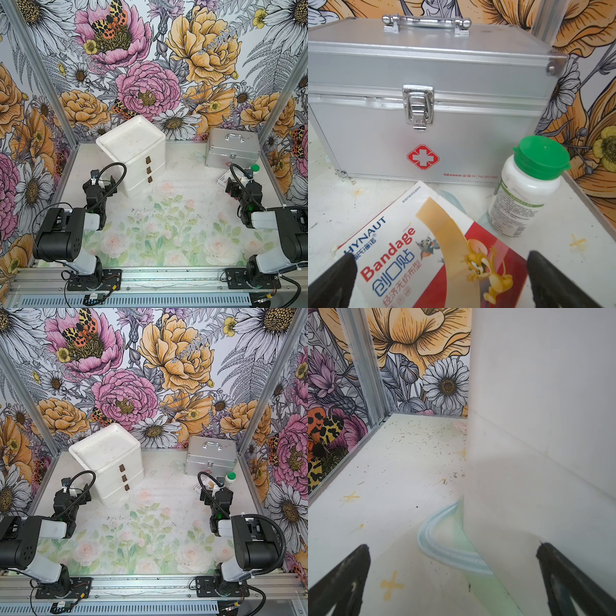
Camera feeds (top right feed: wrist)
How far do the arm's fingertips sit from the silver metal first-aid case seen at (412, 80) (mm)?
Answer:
The fingertips are 138 mm from the silver metal first-aid case seen at (412, 80).
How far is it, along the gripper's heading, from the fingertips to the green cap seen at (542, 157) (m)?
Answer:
That'd be 0.064 m.
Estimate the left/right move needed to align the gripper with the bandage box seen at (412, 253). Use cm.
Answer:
Maybe 2.5 cm left.
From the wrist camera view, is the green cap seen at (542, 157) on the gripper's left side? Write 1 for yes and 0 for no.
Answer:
0
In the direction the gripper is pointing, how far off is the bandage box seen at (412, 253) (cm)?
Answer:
Close to 3.5 cm.
